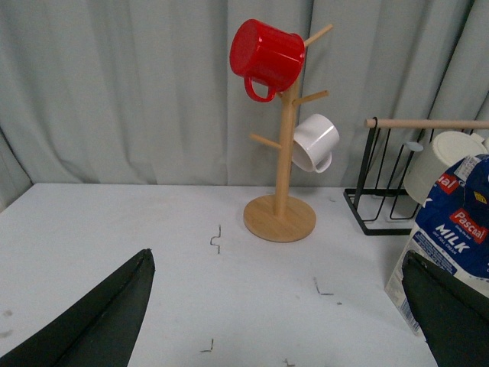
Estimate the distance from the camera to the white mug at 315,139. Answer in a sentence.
Seen from the camera, the white mug at 315,139 lies at a depth of 46.5 centimeters.
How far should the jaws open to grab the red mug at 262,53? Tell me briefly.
Width-wise, the red mug at 262,53 comes in at 8.8 centimeters.
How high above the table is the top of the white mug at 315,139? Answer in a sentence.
Measured up from the table, the highest point of the white mug at 315,139 is at 17.4 centimeters.
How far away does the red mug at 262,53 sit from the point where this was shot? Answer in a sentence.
Seen from the camera, the red mug at 262,53 lies at a depth of 34.5 centimeters.
